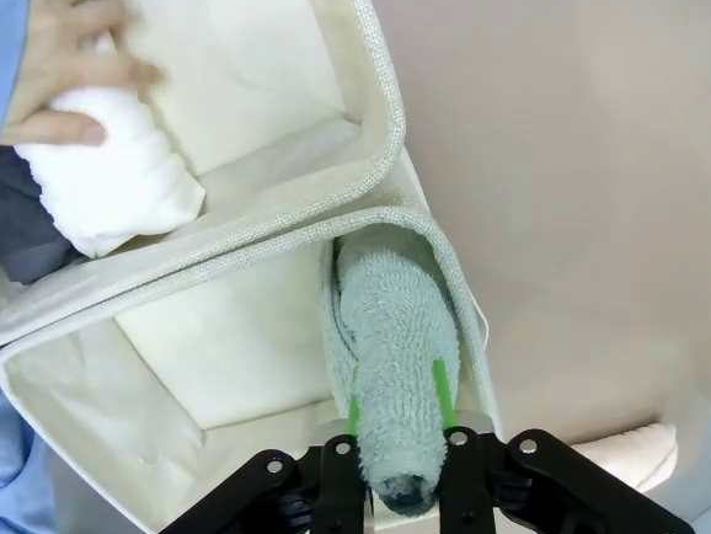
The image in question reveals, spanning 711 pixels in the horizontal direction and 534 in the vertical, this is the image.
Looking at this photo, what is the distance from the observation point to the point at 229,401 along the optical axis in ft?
1.267

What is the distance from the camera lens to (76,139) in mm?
198

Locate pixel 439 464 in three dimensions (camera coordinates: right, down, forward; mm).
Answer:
(20, 47, 99)

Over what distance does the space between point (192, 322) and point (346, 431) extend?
0.873 feet

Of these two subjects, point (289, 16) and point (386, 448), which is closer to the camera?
point (386, 448)

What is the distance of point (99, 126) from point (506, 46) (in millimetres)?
256

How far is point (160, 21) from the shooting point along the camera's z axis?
24.3cm

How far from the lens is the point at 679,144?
0.964 feet

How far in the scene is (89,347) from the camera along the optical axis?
0.306 metres

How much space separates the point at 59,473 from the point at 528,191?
0.686 m

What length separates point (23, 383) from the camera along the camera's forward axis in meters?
0.231

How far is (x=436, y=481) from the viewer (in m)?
0.095

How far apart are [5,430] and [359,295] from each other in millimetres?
356

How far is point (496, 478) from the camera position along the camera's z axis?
0.325 feet

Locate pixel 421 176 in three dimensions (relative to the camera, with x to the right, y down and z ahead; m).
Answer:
(0.046, -0.063, 0.305)

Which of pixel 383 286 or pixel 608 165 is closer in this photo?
pixel 383 286

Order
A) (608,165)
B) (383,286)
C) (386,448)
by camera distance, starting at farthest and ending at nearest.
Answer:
1. (608,165)
2. (383,286)
3. (386,448)

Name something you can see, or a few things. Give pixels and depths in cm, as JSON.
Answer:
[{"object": "dark grey towel", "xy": [16, 230], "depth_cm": 22.3}, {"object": "white roll", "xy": [110, 176], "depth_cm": 21.3}, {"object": "pale green cone towel", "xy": [391, 350], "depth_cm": 13.5}]
